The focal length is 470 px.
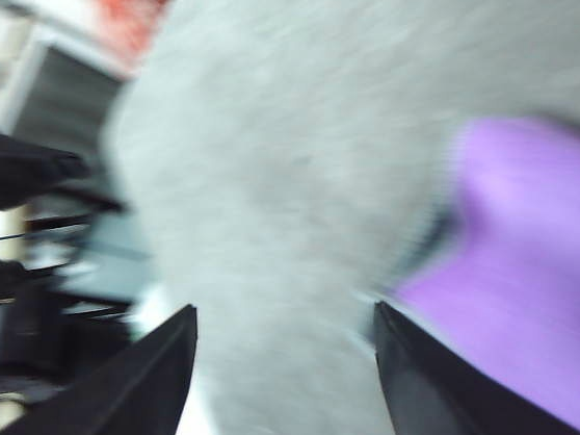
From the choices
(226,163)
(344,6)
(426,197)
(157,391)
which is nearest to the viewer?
(157,391)

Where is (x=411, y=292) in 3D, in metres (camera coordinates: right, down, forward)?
(0.061, 0.038, 0.238)

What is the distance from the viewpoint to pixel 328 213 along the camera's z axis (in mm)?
314

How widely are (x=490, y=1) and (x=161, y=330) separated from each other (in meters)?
0.26

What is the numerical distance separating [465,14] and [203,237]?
0.27 m

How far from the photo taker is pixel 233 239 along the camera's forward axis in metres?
0.39

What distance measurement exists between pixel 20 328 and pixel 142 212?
0.19 m

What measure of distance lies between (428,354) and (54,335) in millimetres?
400

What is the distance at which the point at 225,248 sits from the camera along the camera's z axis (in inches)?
15.56

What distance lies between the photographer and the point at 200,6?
0.58m

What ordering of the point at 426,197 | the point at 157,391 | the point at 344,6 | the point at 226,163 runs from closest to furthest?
1. the point at 157,391
2. the point at 426,197
3. the point at 344,6
4. the point at 226,163

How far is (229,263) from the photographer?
1.260ft

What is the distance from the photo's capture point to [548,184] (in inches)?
7.49

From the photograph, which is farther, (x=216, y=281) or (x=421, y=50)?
(x=216, y=281)

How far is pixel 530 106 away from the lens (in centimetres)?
23.0

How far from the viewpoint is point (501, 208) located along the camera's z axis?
0.675ft

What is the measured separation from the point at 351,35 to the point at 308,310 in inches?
7.96

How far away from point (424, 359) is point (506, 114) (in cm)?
18.5

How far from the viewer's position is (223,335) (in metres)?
0.36

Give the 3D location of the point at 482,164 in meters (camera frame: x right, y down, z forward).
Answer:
(0.086, -0.023, 0.211)

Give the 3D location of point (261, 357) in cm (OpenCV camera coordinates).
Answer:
(-2.0, 9.6, 32.6)

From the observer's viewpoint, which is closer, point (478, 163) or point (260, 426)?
point (478, 163)
